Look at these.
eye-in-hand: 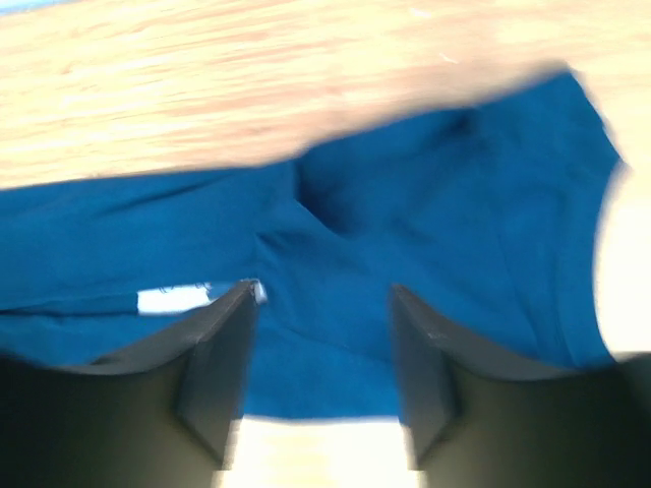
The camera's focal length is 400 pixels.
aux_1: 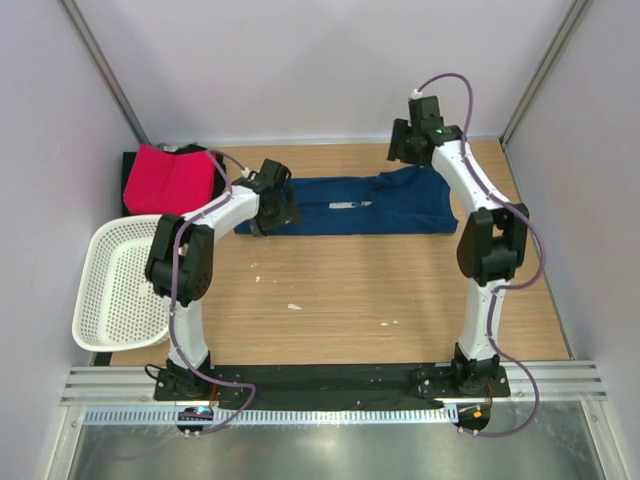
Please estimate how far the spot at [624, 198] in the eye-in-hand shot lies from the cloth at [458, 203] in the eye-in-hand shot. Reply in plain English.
They're about 0.109 m apart.
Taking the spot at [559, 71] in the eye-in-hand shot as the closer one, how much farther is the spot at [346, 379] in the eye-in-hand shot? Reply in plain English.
0.049 m.
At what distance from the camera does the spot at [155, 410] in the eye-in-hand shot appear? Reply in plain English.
0.064 m.
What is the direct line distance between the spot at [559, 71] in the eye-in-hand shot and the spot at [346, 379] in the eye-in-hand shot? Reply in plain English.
Around 0.264 m.
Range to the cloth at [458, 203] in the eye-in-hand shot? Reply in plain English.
Roughly 0.280 m.
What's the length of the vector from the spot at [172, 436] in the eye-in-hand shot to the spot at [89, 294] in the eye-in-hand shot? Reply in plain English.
Straight line: 0.319 m.
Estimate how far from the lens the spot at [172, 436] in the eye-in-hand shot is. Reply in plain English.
The spot at [172, 436] in the eye-in-hand shot sits about 0.072 m away.
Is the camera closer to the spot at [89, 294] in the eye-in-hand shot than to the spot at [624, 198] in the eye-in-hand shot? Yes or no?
No
